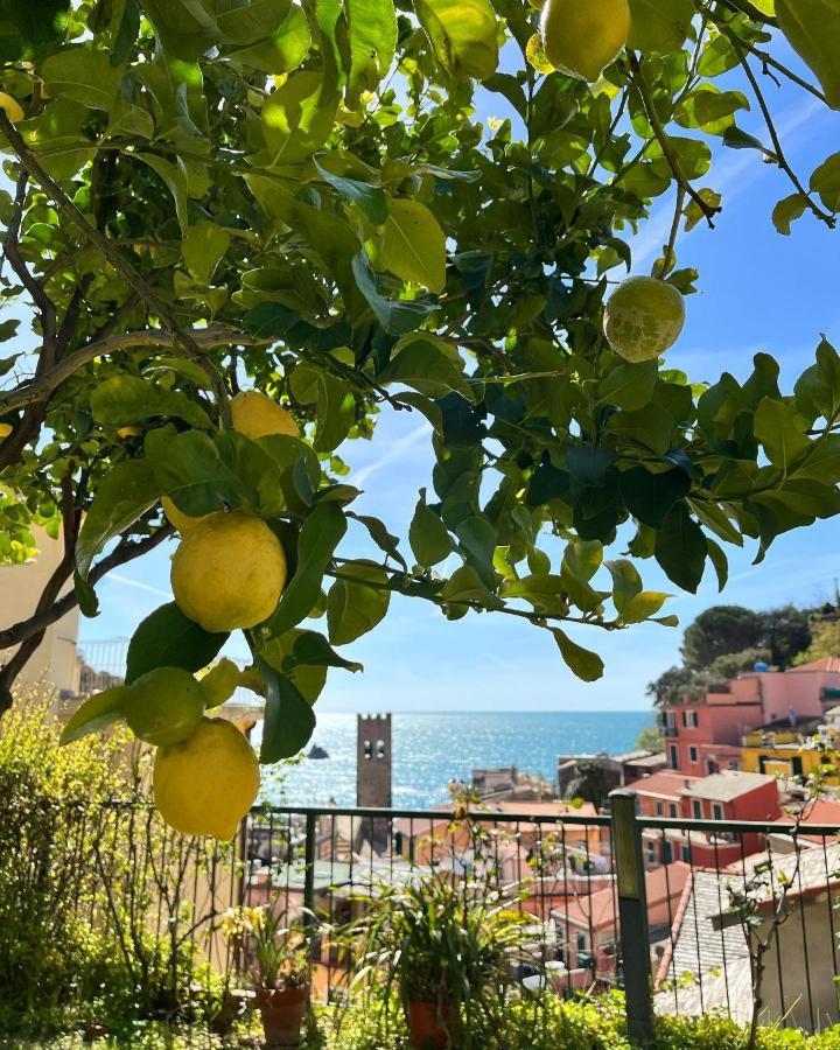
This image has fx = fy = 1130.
For my lab report, what is the width of the yellow lemon near (x=207, y=781)? A rough figure will do. Answer: 80 mm.
